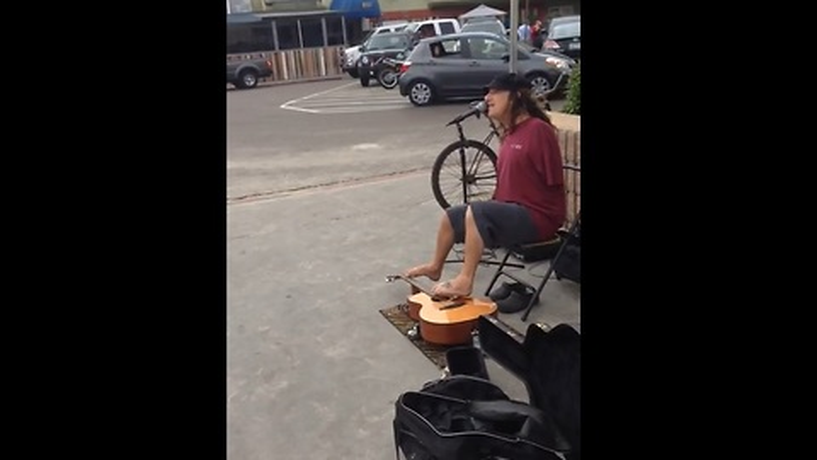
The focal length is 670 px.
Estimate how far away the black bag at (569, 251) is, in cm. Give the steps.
Edges: (579, 223), (579, 284)
Actual size: about 32.9 cm
Apparent size = 284 - 223 = 61 px
Distance = focal length * actual size / apparent size = 670 * 32.9 / 61 = 361.4 cm
